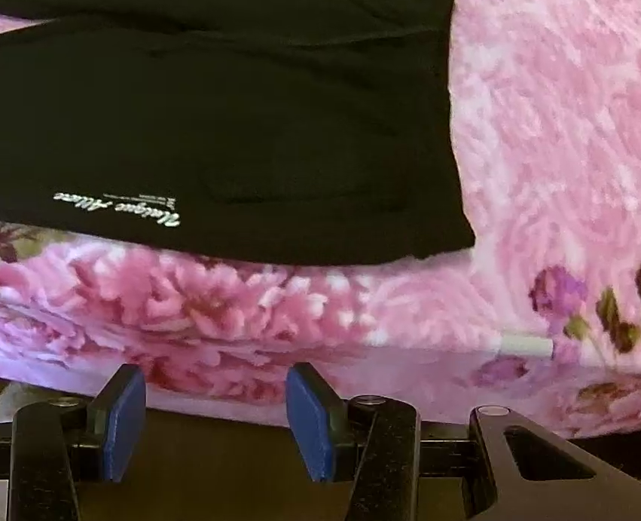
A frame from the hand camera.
How far off is point x=39, y=96 from whoever took this picture? Reply in plain English.
=> About 45.6 cm from the camera.
Would point x=579, y=49 be more than 100 cm from the camera in this shot?
=> Nope.
For this image, determine the depth of point x=282, y=39. Reply in plain English.
=> Point x=282, y=39 sits about 50.4 cm away.
Of the two, point x=427, y=402 and point x=79, y=313, which one is farther back? Reply in plain English.
=> Point x=427, y=402 is farther.
How far off is point x=86, y=106 from whoever took this picture? Reply in plain English.
=> It's 45.8 cm away.
Please compute the straight-line distance between point x=79, y=313 and point x=39, y=96. Reply in plain English.
=> They're about 21.0 cm apart.
Estimate how far from the lens point x=541, y=133 is. Reply in plain English.
=> Roughly 52.5 cm from the viewpoint.
